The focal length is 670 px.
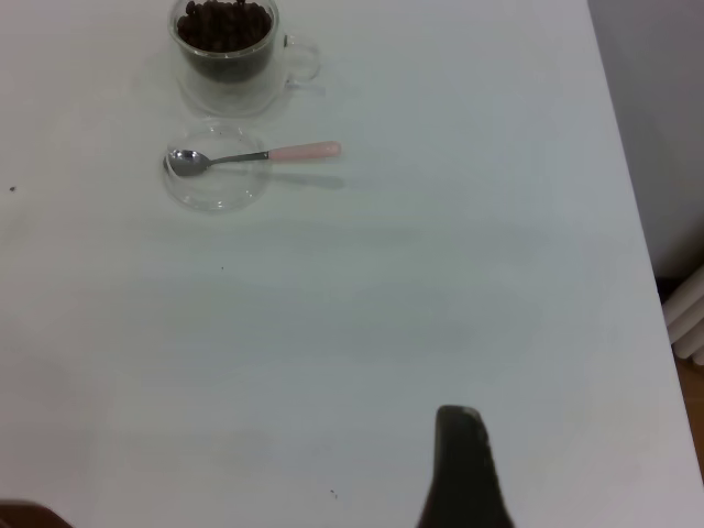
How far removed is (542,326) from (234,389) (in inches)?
8.99

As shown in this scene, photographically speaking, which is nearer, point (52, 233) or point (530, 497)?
point (530, 497)

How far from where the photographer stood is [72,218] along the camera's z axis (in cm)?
51.8

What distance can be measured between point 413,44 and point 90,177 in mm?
309

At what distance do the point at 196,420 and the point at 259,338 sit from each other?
0.071m

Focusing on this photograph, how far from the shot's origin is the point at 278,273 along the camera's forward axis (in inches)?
19.93

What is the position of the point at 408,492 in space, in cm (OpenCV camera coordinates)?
(4.1, 14.4, 43.6)

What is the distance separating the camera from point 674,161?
1.015 m

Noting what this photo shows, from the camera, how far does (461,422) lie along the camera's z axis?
0.377 feet

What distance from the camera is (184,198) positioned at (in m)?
0.532

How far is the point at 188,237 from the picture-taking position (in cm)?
51.7

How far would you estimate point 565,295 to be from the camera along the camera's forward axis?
1.671 ft

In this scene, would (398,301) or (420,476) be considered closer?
(420,476)

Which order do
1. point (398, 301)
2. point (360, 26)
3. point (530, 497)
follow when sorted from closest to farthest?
point (530, 497) → point (398, 301) → point (360, 26)

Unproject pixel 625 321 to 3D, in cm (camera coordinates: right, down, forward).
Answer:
(20.8, 3.8, 50.2)

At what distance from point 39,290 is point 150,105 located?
0.607ft

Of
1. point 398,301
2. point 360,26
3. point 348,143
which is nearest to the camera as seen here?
point 398,301

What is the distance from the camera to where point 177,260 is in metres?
0.507

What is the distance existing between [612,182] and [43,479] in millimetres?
480

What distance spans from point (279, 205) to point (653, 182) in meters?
0.758

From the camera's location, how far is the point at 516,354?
1.591 ft

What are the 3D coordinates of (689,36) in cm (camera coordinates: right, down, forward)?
(41.2, -28.1, 81.1)

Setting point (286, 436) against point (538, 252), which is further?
point (538, 252)
